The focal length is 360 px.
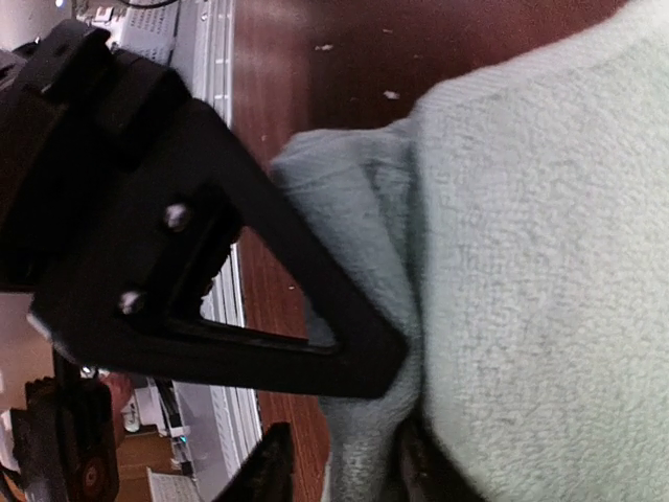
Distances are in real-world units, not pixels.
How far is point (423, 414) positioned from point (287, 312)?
9.7 centimetres

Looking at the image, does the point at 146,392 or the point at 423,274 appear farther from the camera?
the point at 146,392

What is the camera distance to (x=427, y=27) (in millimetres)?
87

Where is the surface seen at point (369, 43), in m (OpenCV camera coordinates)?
(0.010, -0.071, 0.108)

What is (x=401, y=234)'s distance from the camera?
0.273 ft

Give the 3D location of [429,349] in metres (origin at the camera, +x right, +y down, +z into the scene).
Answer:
(0.021, 0.024, 0.079)

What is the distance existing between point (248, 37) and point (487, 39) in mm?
193

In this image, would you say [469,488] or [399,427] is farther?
[399,427]

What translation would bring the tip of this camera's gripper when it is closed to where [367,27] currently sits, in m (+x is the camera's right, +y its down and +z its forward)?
(0.008, -0.132, 0.016)

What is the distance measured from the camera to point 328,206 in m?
0.08

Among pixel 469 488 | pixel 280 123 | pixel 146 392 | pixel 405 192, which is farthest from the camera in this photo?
pixel 146 392

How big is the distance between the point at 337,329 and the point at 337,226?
2.3cm

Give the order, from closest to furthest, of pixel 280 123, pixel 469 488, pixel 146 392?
pixel 469 488 < pixel 280 123 < pixel 146 392

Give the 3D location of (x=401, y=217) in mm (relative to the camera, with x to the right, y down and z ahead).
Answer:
(15, -8, 83)

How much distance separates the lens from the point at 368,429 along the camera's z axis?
8.2cm

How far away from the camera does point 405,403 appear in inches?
3.21

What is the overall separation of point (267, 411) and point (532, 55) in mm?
220

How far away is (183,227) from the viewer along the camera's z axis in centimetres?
7.1

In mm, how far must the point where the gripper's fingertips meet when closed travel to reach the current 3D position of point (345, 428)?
11

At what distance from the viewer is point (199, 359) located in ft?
0.23

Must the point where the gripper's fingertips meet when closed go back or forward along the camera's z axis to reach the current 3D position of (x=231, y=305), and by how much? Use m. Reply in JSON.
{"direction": "forward", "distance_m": 0.152}

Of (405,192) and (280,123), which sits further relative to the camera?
(280,123)

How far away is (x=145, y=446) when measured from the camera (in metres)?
1.98

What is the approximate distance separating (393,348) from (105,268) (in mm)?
66

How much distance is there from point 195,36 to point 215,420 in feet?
1.48

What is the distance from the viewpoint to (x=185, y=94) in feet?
0.22

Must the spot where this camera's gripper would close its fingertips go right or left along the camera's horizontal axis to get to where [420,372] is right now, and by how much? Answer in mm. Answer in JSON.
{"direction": "right", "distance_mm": 18}
